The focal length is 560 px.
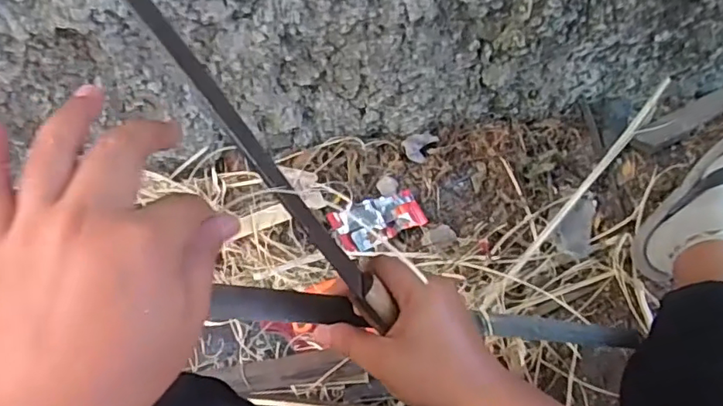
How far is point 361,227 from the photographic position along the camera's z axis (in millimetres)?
797

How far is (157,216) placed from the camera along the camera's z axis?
0.805 ft

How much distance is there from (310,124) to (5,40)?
38.5 cm

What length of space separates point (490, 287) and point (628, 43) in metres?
0.42

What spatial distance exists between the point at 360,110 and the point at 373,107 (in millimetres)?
20

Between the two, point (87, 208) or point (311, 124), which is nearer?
point (87, 208)

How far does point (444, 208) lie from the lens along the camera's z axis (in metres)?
0.84

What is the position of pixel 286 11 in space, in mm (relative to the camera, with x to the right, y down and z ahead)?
(-86, -221, 652)

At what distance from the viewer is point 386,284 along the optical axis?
0.38 metres

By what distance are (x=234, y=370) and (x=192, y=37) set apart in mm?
403

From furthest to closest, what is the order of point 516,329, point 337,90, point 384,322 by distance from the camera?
1. point 337,90
2. point 516,329
3. point 384,322

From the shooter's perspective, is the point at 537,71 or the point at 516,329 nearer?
the point at 516,329

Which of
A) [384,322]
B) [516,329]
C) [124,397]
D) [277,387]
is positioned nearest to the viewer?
[124,397]

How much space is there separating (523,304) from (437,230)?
0.16 meters

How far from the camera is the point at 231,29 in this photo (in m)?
0.67

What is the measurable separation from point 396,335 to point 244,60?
0.45 metres

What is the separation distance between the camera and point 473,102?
0.85 meters

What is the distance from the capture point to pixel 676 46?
2.803 ft

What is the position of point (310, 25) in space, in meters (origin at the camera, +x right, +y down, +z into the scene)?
(-0.061, -0.212, 0.672)

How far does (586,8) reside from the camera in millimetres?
734

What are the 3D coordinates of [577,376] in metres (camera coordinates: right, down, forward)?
(0.309, 0.247, 0.776)

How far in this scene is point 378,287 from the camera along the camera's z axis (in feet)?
1.24

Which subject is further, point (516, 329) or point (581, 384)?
point (581, 384)
